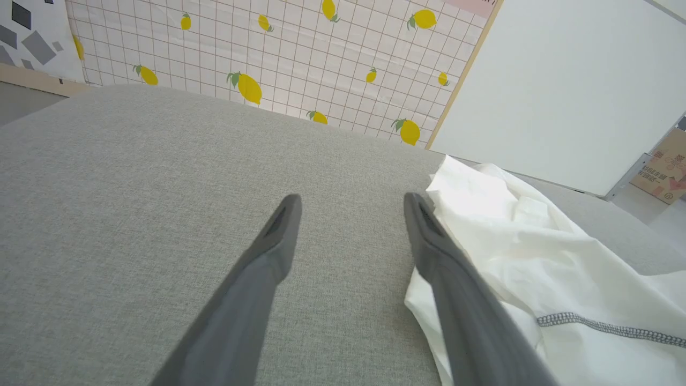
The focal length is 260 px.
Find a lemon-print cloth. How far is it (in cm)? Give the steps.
Pixel: (346, 65)
Edge pixels: (84, 73), (461, 73)
Apparent size = 461 - 84 = 377 px
True size ~ 126.7 cm
Distance = focal length * true size / apparent size = 260 * 126.7 / 377 = 87.4 cm
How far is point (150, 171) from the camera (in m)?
0.24
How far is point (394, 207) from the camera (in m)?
0.28
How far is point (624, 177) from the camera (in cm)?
124.8
